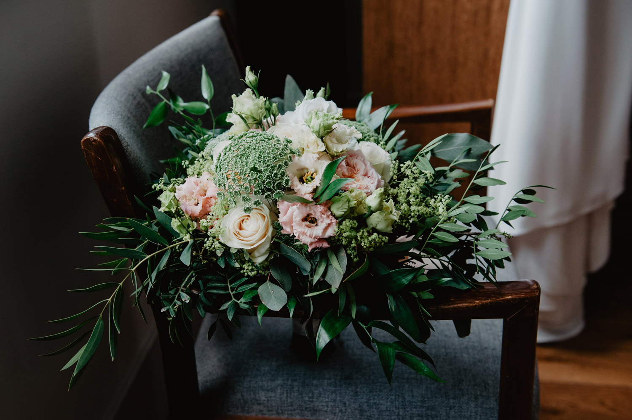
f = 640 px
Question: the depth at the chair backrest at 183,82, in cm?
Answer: That's 102.0 centimetres.

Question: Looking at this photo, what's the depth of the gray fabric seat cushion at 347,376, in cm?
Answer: About 88.1 centimetres from the camera.

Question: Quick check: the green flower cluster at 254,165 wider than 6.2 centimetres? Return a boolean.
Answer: True

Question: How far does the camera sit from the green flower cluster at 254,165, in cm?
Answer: 67.4 centimetres.

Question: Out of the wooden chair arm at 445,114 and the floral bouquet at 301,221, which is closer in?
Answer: It's the floral bouquet.

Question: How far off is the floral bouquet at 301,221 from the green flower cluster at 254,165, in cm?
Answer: 7.7 centimetres

